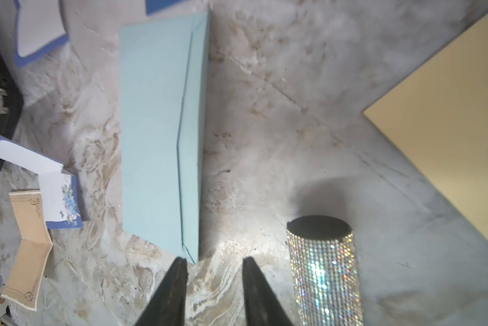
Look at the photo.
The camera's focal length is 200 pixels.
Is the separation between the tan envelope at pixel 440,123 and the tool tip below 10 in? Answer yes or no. yes
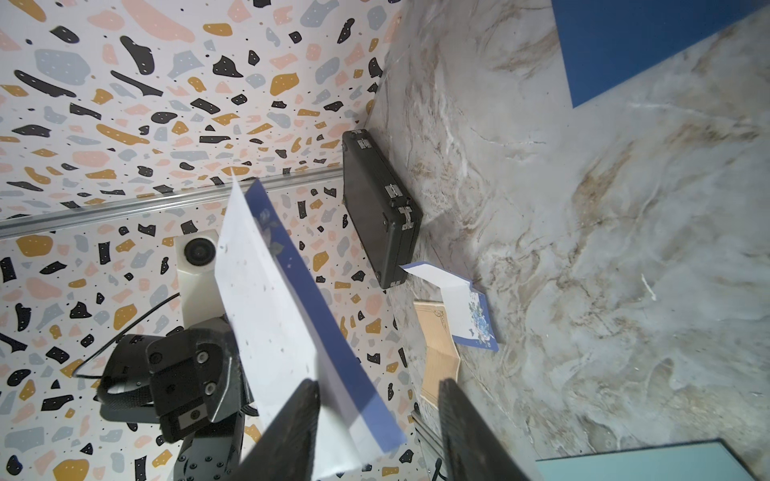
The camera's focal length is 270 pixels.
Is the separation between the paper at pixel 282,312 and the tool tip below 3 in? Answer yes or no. yes
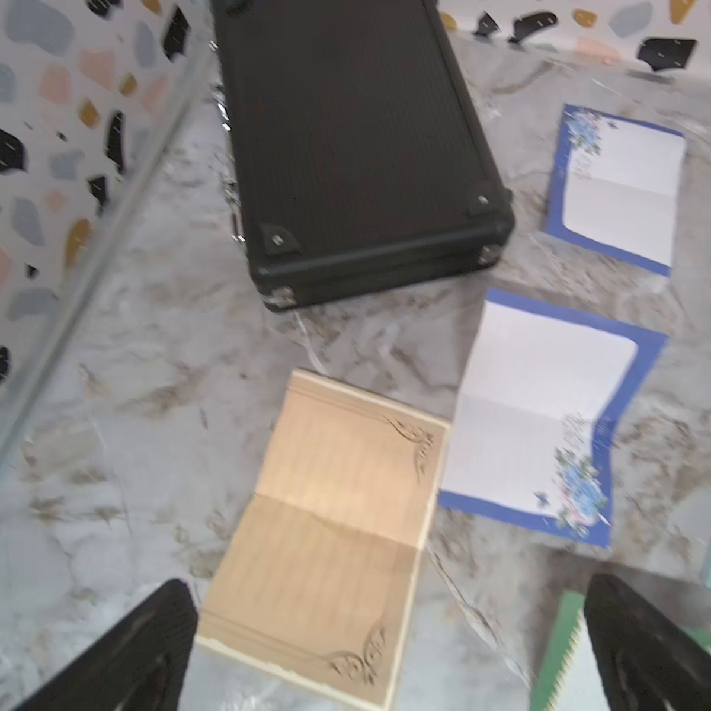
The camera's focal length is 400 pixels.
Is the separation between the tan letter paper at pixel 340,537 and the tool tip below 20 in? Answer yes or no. yes
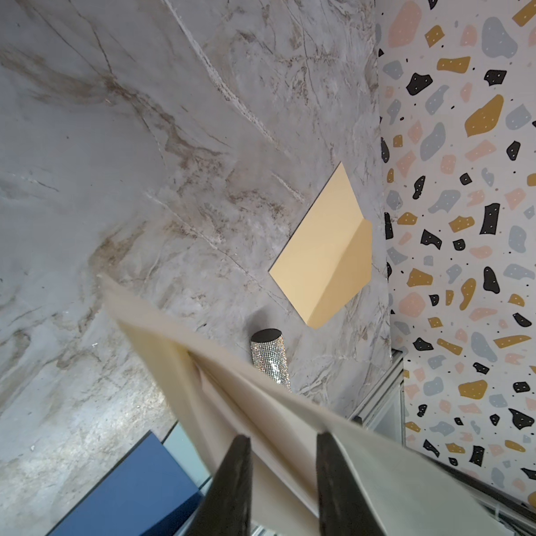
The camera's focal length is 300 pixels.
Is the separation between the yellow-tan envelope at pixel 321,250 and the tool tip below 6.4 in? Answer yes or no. no
